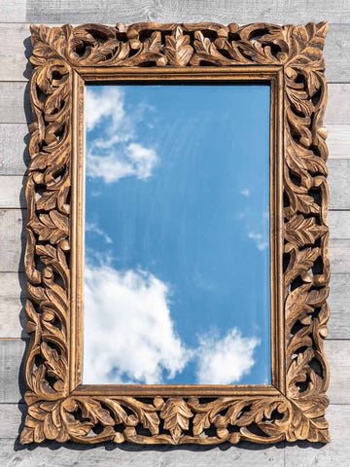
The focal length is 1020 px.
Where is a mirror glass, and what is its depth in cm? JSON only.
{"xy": [176, 234], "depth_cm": 243.6}
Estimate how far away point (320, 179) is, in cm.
241.5
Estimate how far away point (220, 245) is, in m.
2.43
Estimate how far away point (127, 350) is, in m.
2.40
